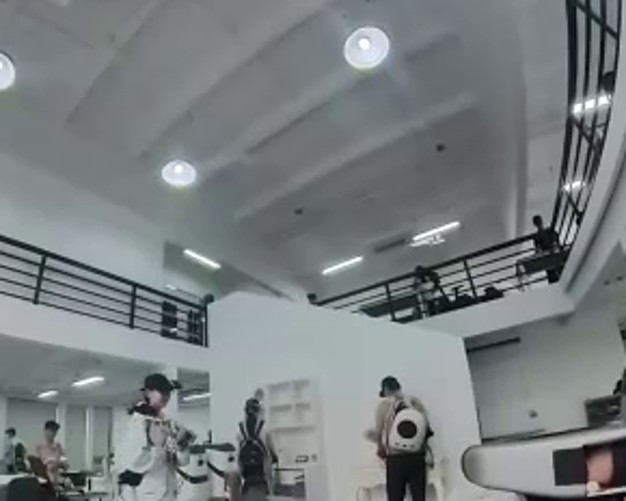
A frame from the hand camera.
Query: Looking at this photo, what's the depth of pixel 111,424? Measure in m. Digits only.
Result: 5.72
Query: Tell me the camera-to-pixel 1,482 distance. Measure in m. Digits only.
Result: 1.58
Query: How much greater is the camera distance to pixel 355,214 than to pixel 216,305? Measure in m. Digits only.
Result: 2.32
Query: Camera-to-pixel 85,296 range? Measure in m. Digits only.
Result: 3.68
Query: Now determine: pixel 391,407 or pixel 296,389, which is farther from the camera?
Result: pixel 296,389
